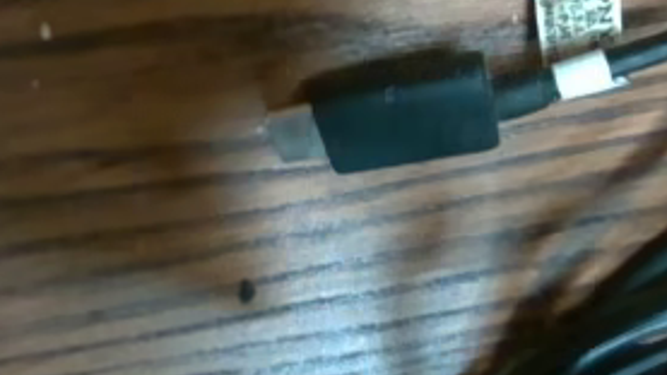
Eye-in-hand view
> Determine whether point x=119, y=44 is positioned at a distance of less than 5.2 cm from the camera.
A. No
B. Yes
A.
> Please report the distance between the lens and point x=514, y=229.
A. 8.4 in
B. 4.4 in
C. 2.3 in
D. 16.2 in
B.
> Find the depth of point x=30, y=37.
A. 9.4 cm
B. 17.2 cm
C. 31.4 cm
A.
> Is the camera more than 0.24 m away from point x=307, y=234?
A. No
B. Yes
A.
